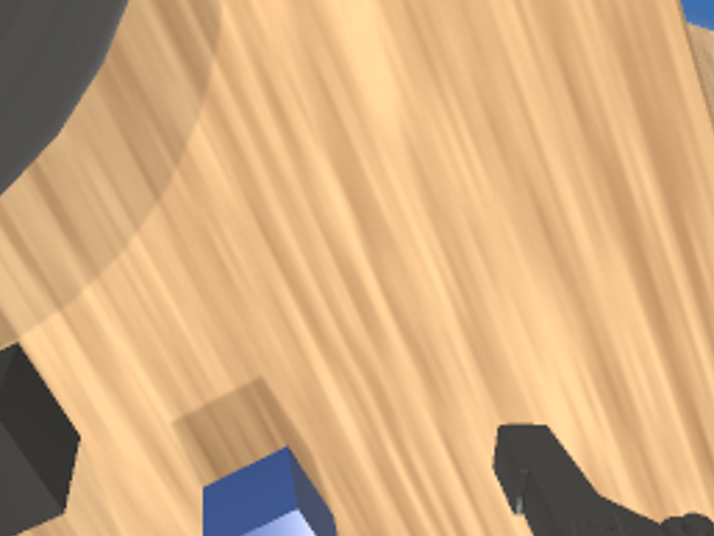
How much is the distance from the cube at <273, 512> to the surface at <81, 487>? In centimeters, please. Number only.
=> 6.7
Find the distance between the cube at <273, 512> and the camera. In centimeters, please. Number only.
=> 27.5
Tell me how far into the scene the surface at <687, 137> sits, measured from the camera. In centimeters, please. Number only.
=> 27.8
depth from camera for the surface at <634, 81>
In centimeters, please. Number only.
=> 26.9
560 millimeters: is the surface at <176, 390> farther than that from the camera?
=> no
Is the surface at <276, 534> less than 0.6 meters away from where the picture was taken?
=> yes
